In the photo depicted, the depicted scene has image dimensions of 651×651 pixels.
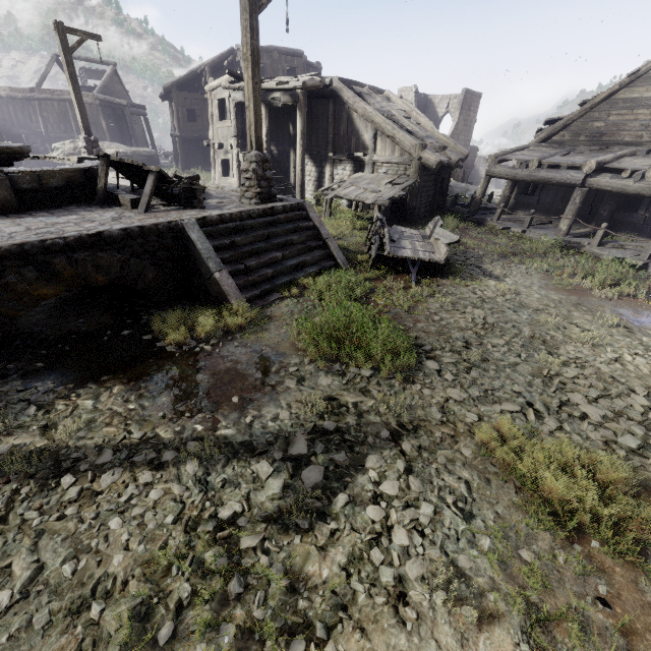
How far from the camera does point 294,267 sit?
8023mm

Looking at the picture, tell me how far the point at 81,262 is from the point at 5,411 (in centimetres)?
243

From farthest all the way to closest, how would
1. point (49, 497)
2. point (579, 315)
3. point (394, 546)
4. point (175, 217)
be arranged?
point (579, 315) → point (175, 217) → point (49, 497) → point (394, 546)

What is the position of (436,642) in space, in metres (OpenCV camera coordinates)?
(0.81, 2.29, 2.36)

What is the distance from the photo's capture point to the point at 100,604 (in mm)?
2418

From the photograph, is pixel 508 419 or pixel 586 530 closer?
pixel 586 530

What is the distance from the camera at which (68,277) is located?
516cm

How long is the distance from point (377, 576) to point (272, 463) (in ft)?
4.80

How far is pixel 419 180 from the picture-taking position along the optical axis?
47.4 feet

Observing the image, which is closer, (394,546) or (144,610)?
(144,610)

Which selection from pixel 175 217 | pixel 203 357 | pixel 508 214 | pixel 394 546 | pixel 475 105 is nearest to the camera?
pixel 394 546

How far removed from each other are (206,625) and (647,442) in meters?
5.30

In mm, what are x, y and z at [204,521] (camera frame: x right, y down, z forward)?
(-1099, 1785, 2967)

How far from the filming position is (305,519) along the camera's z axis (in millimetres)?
3045

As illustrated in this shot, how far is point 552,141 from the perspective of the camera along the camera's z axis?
49.2 feet

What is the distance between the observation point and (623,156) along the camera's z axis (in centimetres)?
1182

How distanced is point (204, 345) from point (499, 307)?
6415mm

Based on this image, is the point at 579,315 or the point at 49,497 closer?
the point at 49,497

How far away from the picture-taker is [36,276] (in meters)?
4.86

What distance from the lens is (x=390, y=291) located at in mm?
7938

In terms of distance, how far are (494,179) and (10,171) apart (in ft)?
206

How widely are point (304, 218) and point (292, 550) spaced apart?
7932mm

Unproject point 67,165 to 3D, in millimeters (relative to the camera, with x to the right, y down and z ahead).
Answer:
(-7848, -4876, 9906)
